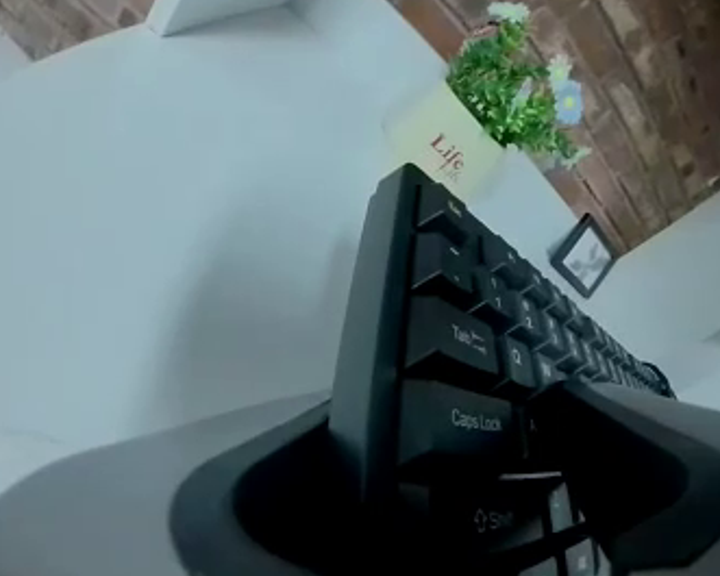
The range from the camera to the surface at column 453, row 233 is 10.9 cm.
Measured from the camera, the surface at column 714, row 285 is 33.5 cm away.
Relative to the camera, the surface at column 205, row 229 sits at a depth of 14.4 cm.
The surface at column 616, row 238 is more remote from the camera than the surface at column 579, row 22 by 28.6 cm.
